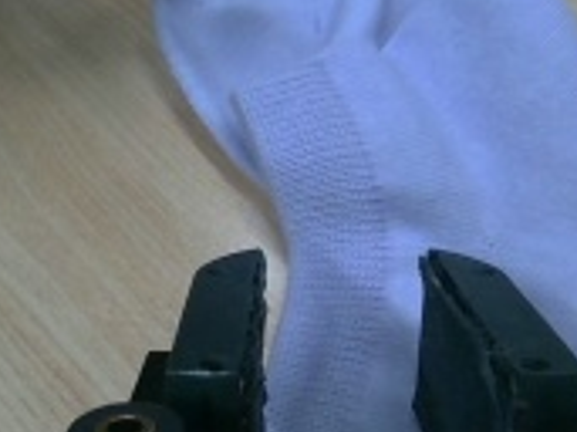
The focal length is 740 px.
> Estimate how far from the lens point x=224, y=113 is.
In camera coordinates, point x=224, y=113 has a depth of 14 centimetres.
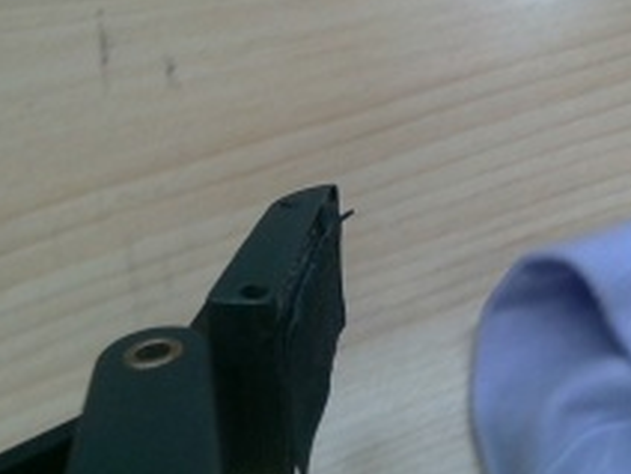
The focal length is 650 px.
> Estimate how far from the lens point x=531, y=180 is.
In camera coordinates, point x=531, y=180 has a depth of 19 centimetres.
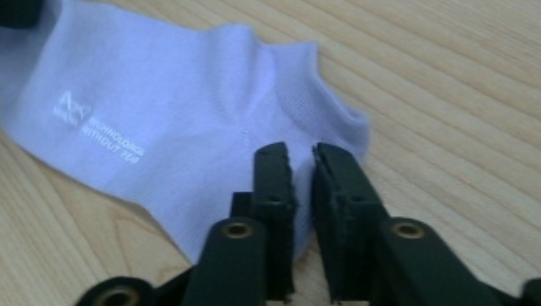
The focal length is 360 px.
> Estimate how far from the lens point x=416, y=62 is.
In camera coordinates, point x=416, y=62 has a depth of 14 centimetres.
